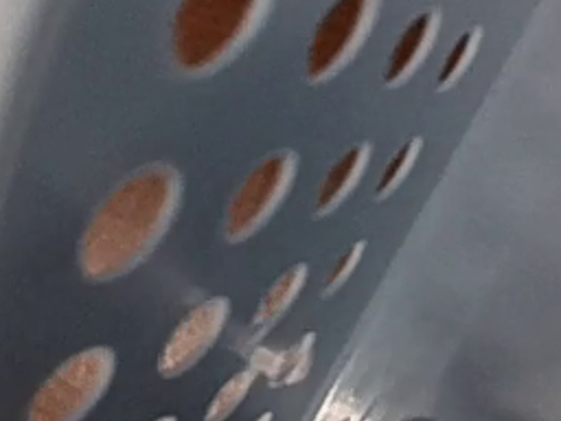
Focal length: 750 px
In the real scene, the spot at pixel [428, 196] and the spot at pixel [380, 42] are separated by 4.7 centimetres, point to point.
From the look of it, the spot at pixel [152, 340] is 6.0 centimetres from the camera.
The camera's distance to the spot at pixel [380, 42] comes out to 6.2 centimetres.
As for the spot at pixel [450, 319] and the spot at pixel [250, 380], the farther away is the spot at pixel [450, 319].
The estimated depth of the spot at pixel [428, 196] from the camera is 10.5 centimetres.
